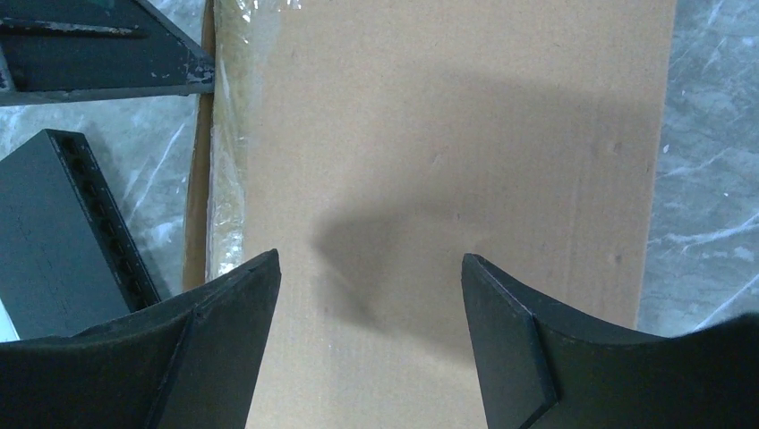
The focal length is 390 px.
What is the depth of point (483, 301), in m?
0.12
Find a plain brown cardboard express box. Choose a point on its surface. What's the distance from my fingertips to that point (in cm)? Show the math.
Where the fingertips would meet: pixel (371, 261), depth: about 14.9 cm
Plain brown cardboard express box: pixel (462, 113), depth: about 15.0 cm
Forward = object depth - fingertip depth = 15.0 - 14.9 = 0.1 cm
Right of the fingertips: about 3.5 cm
Down from the fingertips: about -5.7 cm
Straight-line distance = sqrt(forward^2 + right^2 + down^2) = sqrt(0.1^2 + 3.5^2 + (-5.7)^2) = 6.7 cm
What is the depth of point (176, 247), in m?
0.26
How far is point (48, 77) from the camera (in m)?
0.13
